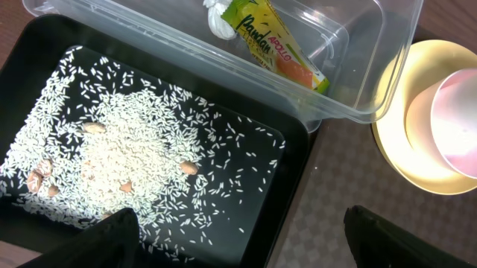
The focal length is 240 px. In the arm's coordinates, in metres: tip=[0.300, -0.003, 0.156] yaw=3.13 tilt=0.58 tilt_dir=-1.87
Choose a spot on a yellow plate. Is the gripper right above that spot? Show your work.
Yellow plate: pixel (437, 56)
Where the gripper would land: (209, 179)
Offset right in the image: about 0.286 m
Offset up in the image: about 0.156 m
Image right, in the arm's axes = (cos(yaw), sin(yaw)) = (cos(3.13), sin(3.13)) = (-1.000, 0.012)
Image up, in the arm's axes = (-sin(yaw), cos(yaw)) = (-0.012, -1.000)
Move = offset right * image right + offset up * image up = 0.286 * (-1.000, 0.012) + 0.156 * (-0.012, -1.000) = (-0.288, -0.153) m
Goal = tip + move = (0.300, -0.003) + (-0.288, -0.153) = (0.012, -0.156) m
Distance to move = sqrt((-0.288)^2 + (-0.153)^2) = 0.326 m
Lined up (within 0.02 m)? 0.326 >= 0.02, so no
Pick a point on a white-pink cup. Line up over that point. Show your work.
White-pink cup: pixel (441, 117)
Where the gripper would land: (209, 179)
Offset right in the image: about 0.261 m
Offset up in the image: about 0.073 m
Image right, in the arm's axes = (cos(yaw), sin(yaw)) = (cos(3.13), sin(3.13)) = (-1.000, 0.012)
Image up, in the arm's axes = (-sin(yaw), cos(yaw)) = (-0.012, -1.000)
Move = offset right * image right + offset up * image up = 0.261 * (-1.000, 0.012) + 0.073 * (-0.012, -1.000) = (-0.262, -0.070) m
Goal = tip + move = (0.300, -0.003) + (-0.262, -0.070) = (0.038, -0.073) m
Distance to move = sqrt((-0.262)^2 + (-0.070)^2) = 0.271 m
Lined up before moving (within 0.02 m)? 0.271 >= 0.02, so no
